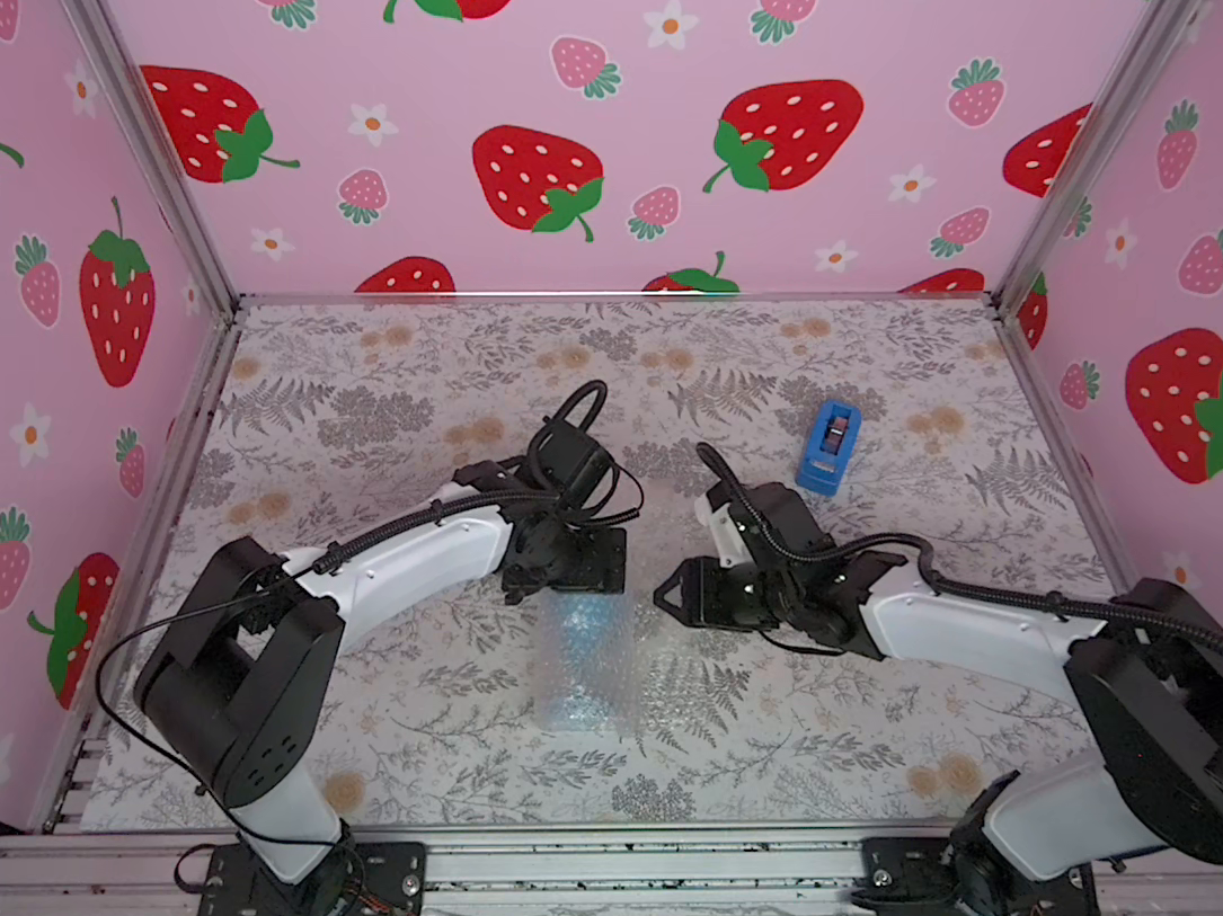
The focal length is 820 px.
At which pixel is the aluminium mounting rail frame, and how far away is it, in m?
(76, 894), 0.763 m
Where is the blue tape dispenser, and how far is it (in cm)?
(831, 446), 102.8 cm
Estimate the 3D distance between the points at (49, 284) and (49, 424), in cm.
14.7
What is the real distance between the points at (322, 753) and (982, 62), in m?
1.082
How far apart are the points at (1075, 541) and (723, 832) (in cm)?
55.9
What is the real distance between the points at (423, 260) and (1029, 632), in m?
0.952
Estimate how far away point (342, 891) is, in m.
0.684
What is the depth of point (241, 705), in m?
0.458
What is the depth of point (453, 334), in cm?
119.9
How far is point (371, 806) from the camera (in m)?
0.805
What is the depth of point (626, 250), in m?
1.205
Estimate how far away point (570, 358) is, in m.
1.170
